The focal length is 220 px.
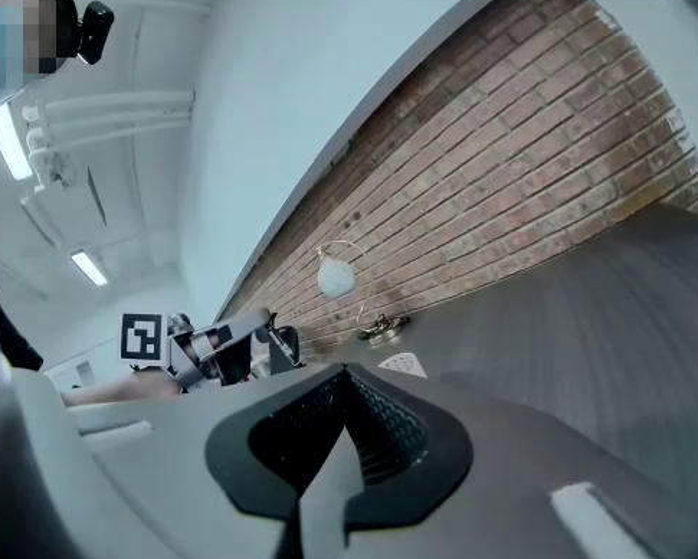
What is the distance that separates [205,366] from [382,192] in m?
0.708

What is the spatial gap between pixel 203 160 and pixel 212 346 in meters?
1.678

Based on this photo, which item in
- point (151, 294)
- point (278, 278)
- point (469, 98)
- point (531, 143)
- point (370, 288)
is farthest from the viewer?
point (151, 294)

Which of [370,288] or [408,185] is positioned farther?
[370,288]

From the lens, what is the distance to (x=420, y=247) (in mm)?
717

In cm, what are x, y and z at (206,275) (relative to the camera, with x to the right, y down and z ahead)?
(-159.7, -1.8, 218.6)

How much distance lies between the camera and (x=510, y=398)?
244mm

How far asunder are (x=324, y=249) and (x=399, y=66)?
2.567 ft

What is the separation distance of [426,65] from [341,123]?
31.9 centimetres

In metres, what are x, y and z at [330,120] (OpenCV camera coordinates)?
(-0.060, -0.500, 0.580)

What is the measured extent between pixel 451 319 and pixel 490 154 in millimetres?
471

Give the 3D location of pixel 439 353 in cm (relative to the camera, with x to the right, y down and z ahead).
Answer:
(20.6, 17.2, 46.9)

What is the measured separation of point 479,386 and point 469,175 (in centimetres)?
53.6

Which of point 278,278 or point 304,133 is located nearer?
point 304,133

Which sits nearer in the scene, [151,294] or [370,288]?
[370,288]

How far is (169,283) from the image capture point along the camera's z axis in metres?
3.447

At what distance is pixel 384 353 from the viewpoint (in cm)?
64.0

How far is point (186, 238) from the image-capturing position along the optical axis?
2300 millimetres

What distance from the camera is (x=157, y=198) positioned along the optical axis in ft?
6.704

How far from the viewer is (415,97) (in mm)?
515

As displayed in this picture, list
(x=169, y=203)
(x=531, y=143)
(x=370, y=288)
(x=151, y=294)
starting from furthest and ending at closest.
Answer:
1. (x=151, y=294)
2. (x=169, y=203)
3. (x=370, y=288)
4. (x=531, y=143)

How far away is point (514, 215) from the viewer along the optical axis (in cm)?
49.6

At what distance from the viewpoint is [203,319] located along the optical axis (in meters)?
3.448
